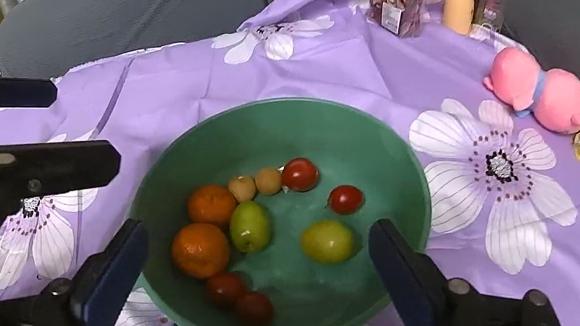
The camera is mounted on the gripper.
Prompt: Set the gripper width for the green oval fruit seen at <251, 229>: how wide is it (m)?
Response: The green oval fruit seen at <251, 229>: about 0.032 m.

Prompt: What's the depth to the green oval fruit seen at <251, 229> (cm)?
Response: Estimated at 23.3 cm.

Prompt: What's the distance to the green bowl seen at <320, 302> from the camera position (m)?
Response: I'd say 0.203 m.

